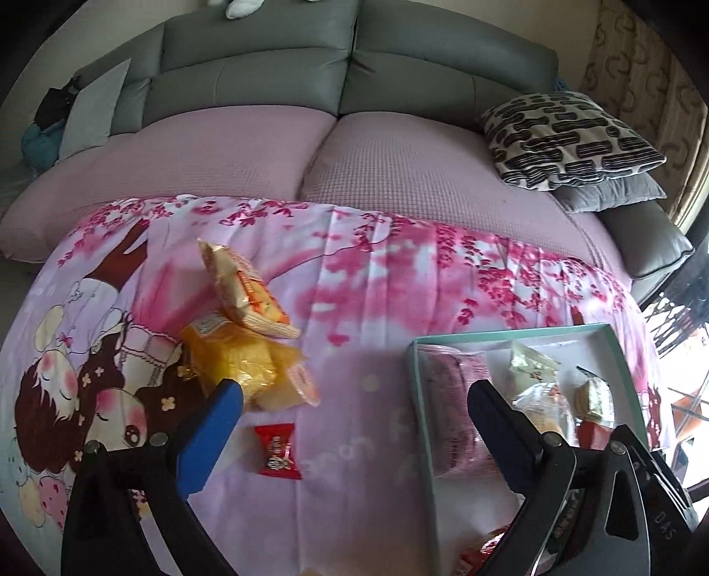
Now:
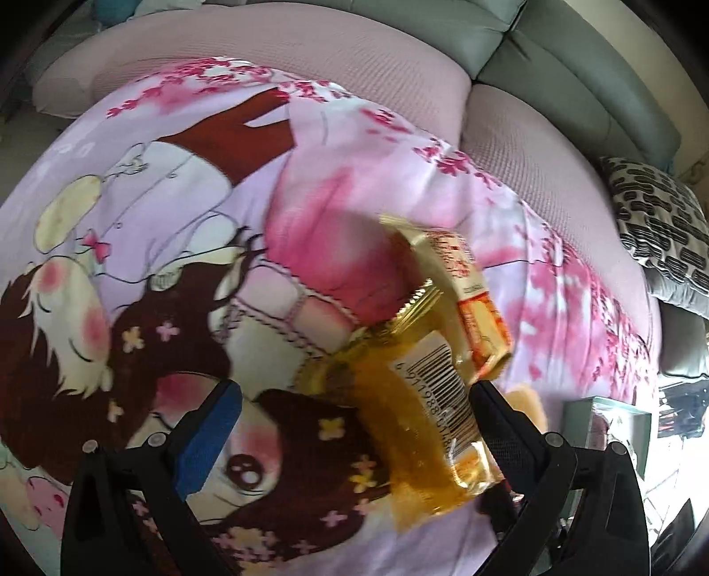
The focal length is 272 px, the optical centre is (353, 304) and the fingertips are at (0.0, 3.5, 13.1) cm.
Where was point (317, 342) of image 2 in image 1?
[158, 358]
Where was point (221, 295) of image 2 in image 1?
[117, 347]
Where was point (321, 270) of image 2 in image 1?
[160, 320]
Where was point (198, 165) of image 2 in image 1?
[104, 286]
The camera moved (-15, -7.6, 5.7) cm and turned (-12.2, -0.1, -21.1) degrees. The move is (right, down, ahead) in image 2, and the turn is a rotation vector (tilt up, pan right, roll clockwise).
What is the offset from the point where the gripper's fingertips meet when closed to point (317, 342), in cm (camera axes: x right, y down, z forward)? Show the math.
Same point in image 1: (158, 358)
Lens distortion: too large to triangulate
Depth by eye ≈ 13.2 cm
Right of the camera = (x − centre x) × depth / focal length = (317 − 353) × 13.2 / 272 = -1.7 cm
Down from the camera = (y − centre y) × depth / focal length = (342 − 304) × 13.2 / 272 = 1.8 cm
Offset = (right, down, depth) − fingertips = (-1.7, 1.8, 13.2) − (0.0, 3.5, 13.1) = (-1.7, -1.7, 0.1) cm
Between the fingers? maybe
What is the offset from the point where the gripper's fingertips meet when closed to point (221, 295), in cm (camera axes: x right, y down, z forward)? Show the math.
Same point in image 1: (117, 347)
Lens distortion: too large to triangulate
Depth by eye ≈ 12.2 cm
Right of the camera ≈ -6.5 cm
Down from the camera ≈ -0.5 cm
Offset = (right, down, depth) − fingertips = (-6.5, -0.5, 12.2) − (0.0, 3.5, 13.1) = (-6.5, -4.0, -0.9) cm
Between the fingers? no
